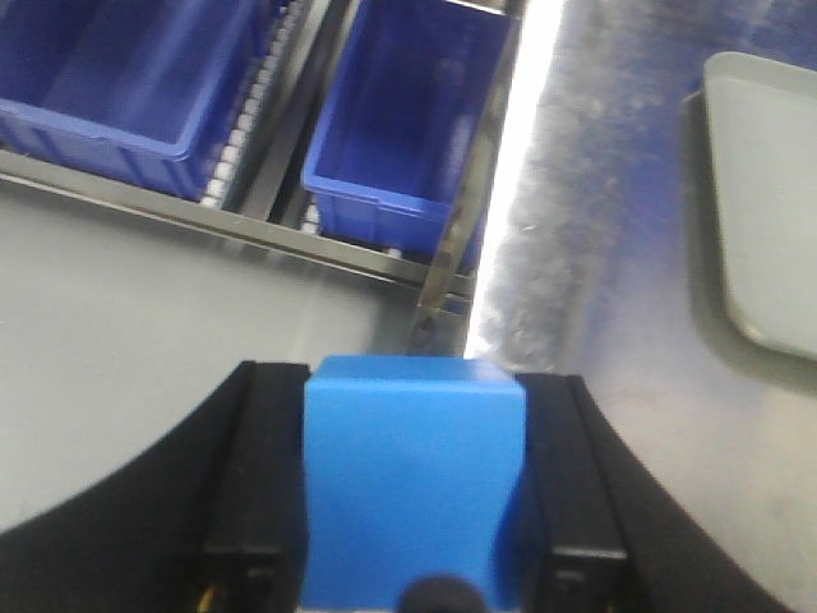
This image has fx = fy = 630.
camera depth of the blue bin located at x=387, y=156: 1.078 m.
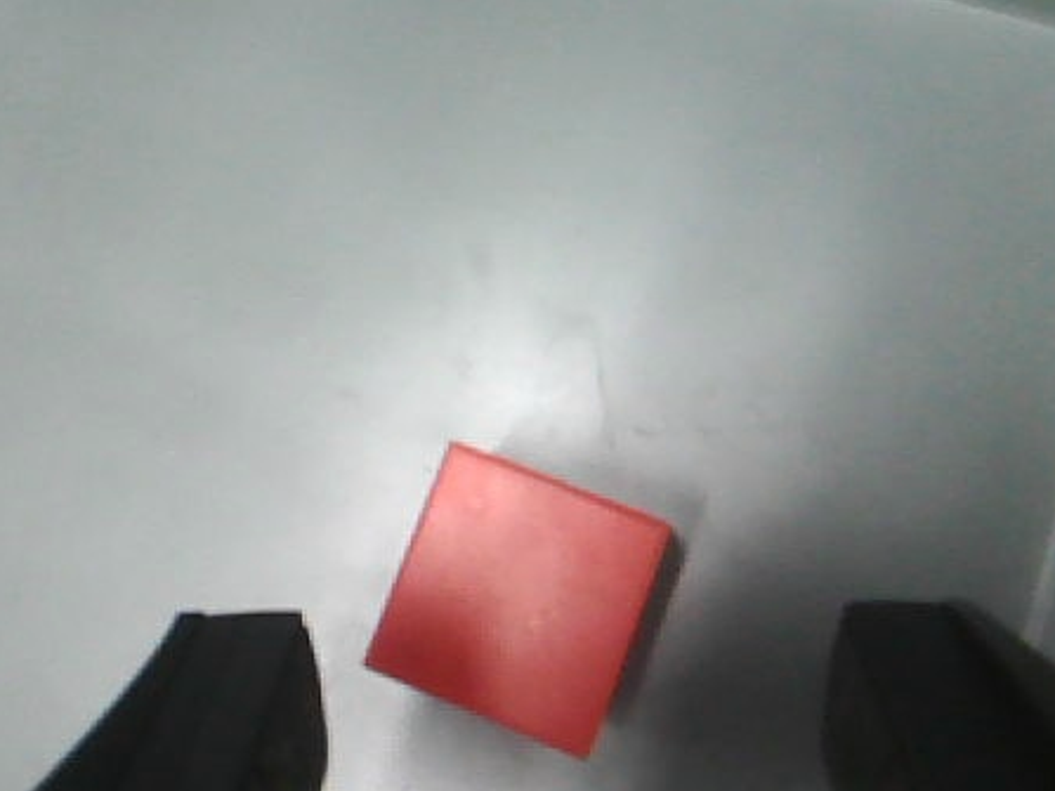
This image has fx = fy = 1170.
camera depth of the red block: 0.170 m.
